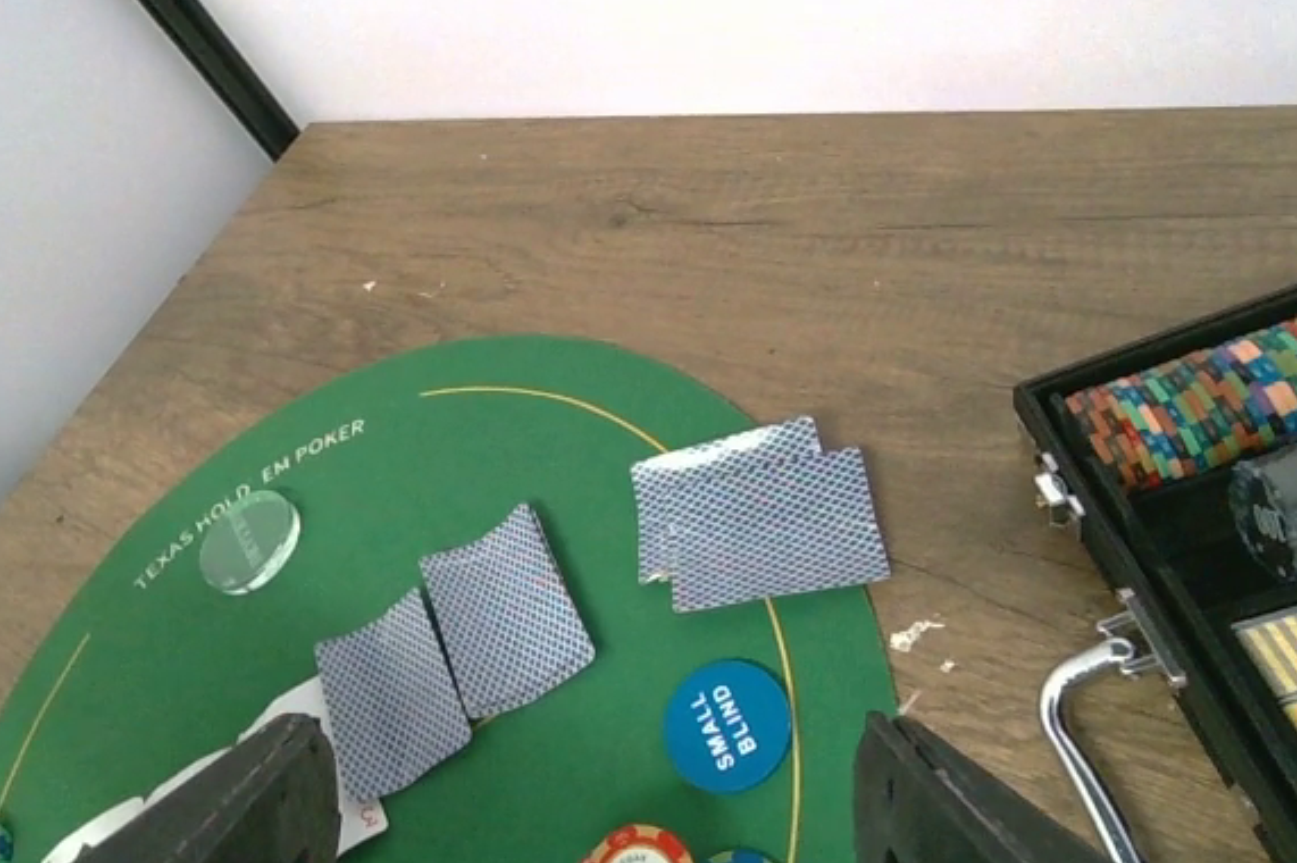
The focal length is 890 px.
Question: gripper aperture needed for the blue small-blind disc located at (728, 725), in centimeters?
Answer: 4.7 cm.

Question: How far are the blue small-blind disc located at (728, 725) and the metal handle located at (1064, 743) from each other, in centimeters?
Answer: 11.1 cm.

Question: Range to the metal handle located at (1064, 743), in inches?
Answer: 11.0 in.

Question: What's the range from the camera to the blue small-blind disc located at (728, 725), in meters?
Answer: 0.329 m.

